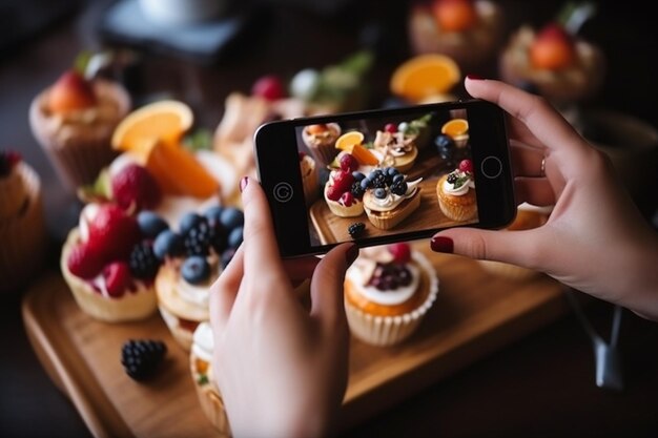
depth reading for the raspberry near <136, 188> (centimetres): 72.2
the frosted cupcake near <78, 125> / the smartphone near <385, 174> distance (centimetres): 29.2
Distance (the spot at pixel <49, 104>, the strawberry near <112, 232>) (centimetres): 15.6
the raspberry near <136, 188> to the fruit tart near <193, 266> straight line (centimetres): 8.4
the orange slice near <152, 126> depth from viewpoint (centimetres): 77.7
